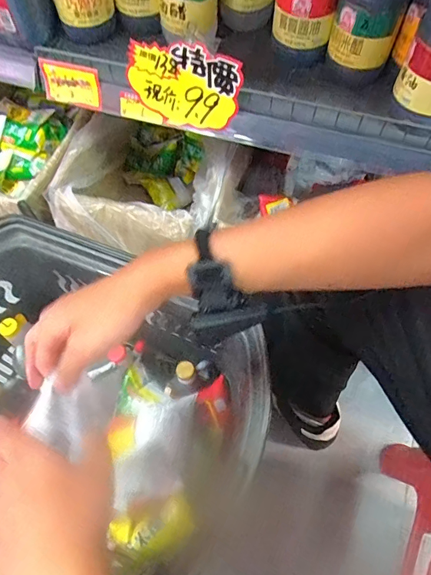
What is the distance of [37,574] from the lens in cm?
23.5

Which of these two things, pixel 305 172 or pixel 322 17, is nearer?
pixel 322 17

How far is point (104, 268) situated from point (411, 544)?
56.9cm

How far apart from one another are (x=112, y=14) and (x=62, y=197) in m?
0.28

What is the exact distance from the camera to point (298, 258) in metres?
0.32

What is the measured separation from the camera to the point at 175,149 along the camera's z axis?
34.04 inches

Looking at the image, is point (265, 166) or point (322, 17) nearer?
point (322, 17)

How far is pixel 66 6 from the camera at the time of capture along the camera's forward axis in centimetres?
59.5

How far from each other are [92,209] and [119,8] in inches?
11.82

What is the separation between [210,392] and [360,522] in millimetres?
401

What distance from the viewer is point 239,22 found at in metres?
0.65

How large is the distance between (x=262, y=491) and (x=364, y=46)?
2.462ft

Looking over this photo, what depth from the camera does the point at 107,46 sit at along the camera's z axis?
624 mm

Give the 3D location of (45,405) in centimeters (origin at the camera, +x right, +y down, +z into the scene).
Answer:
(-15.1, 10.5, 37.3)

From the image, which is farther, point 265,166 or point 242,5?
point 265,166

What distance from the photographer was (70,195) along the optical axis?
2.107ft

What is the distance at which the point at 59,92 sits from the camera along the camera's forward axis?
0.63 meters

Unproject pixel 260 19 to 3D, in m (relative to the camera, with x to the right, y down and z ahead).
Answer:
(0.067, -0.397, 0.620)

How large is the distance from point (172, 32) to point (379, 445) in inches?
32.08

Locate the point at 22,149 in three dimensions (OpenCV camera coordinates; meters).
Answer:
(-0.344, -0.246, 0.745)

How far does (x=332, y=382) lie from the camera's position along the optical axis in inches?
25.71

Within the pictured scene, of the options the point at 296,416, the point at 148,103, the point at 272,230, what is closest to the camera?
the point at 272,230

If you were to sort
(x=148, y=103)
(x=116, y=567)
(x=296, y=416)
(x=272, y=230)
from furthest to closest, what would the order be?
1. (x=296, y=416)
2. (x=148, y=103)
3. (x=116, y=567)
4. (x=272, y=230)
